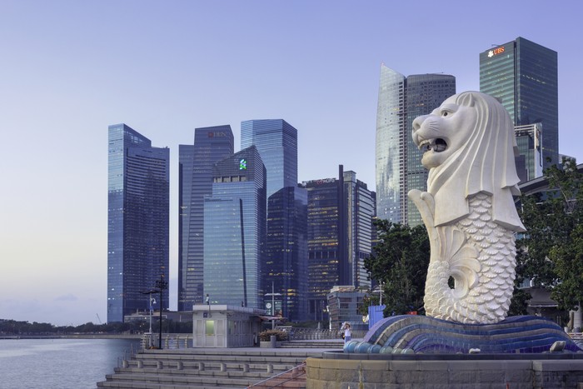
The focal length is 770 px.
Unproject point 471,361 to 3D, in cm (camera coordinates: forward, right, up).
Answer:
(2092, 488, -453)

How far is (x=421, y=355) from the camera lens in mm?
21484

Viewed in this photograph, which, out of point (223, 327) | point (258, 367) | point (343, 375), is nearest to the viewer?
point (343, 375)

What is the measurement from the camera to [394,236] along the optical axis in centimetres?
4931

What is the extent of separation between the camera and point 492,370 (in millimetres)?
20828

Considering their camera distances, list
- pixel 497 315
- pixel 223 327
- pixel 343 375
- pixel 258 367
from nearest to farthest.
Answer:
1. pixel 343 375
2. pixel 497 315
3. pixel 258 367
4. pixel 223 327

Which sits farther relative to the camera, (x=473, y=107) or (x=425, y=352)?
(x=473, y=107)

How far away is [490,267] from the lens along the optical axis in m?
25.9

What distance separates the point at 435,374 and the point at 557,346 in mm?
5185

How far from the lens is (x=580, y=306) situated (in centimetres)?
4119

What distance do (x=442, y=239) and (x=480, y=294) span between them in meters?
2.34

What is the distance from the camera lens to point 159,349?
42.4m

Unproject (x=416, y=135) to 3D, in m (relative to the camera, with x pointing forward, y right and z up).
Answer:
(27.44, 4.44, 2.10)

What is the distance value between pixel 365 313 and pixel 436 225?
41.5 metres

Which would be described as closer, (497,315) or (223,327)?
(497,315)

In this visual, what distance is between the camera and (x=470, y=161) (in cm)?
2652

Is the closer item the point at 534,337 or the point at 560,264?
the point at 534,337

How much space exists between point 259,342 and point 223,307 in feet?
23.1

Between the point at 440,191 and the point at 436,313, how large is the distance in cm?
426

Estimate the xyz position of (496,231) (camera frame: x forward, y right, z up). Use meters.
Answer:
(26.33, 6.99, -1.28)

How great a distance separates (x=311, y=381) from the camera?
74.3 ft

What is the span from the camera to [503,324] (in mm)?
24750

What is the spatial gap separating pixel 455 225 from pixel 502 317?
11.3 feet
